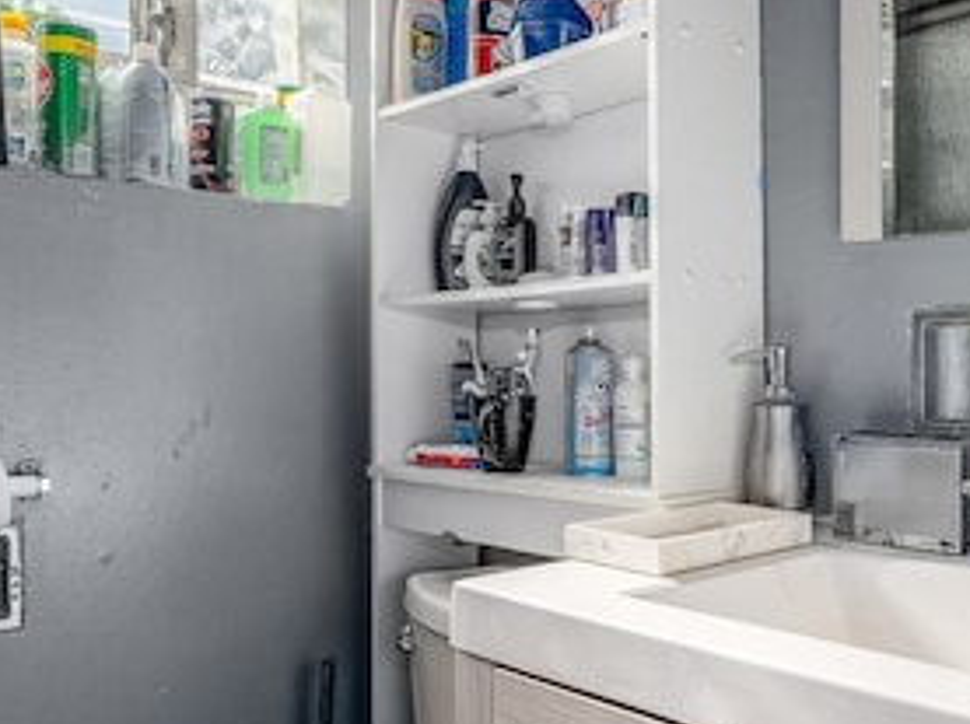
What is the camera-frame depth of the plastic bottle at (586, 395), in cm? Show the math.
Edges: (589, 329), (589, 478)
True size across the line of sight ≈ 19.8 cm
Size in the image = 478 - 329 = 149 px
Focal length ≈ 1010 px
Distance from the camera = focal length × true size / size in the image = 1010 × 19.8 / 149 = 134.2 cm
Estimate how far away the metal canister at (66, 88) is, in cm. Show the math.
Edges: (70, 21), (69, 175)
True size across the line of sight ≈ 21.0 cm
Size in the image = √((70 - 69)² + (175 - 21)²) = 154 px
Distance from the camera = focal length × true size / size in the image = 1010 × 21.0 / 154 = 137.7 cm
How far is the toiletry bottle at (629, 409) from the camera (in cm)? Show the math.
Edges: (633, 353), (632, 481)
True size across the line of sight ≈ 16.5 cm
Size in the image = √((633 - 632)² + (481 - 353)²) = 128 px
Distance from the camera = focal length × true size / size in the image = 1010 × 16.5 / 128 = 130.2 cm
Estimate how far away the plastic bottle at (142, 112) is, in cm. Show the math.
Edges: (143, 40), (144, 183)
True size across the line of sight ≈ 20.3 cm
Size in the image = √((144 - 143)² + (183 - 40)²) = 143 px
Distance from the camera = focal length × true size / size in the image = 1010 × 20.3 / 143 = 143.4 cm
